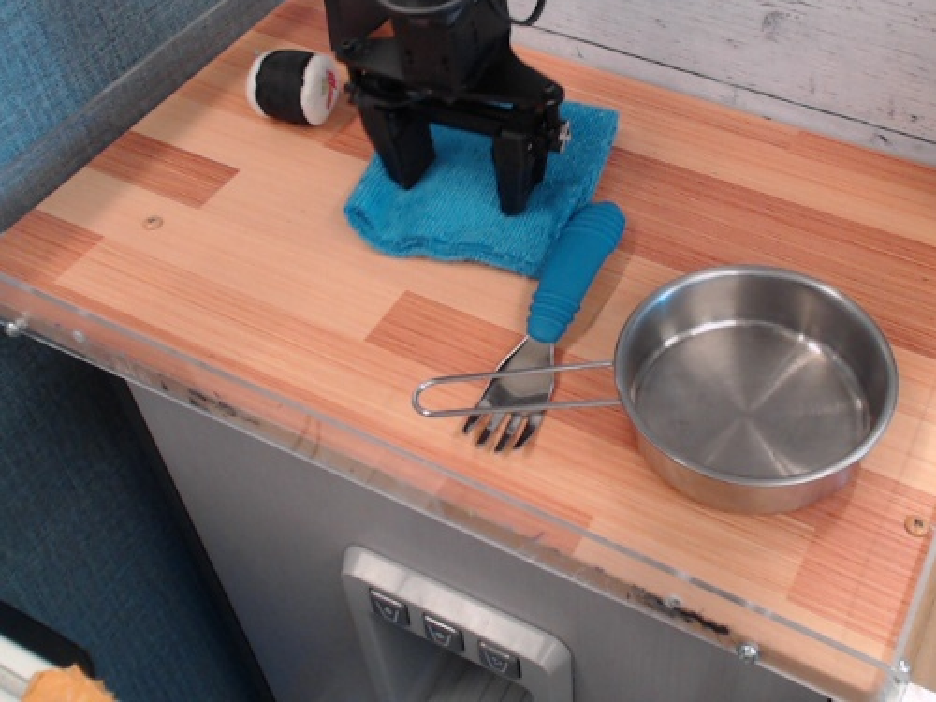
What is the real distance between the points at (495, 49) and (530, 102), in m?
0.037
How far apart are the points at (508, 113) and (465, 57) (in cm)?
2.9
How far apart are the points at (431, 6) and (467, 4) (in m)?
0.023
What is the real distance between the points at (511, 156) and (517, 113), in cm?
1.8
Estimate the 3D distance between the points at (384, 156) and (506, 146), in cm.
6.9
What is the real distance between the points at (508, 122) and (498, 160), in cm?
1.7
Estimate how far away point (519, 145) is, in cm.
45.9
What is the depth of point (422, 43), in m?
0.443
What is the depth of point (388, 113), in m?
0.482
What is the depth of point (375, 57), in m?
0.474
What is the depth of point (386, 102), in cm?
48.2
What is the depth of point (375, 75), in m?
0.483
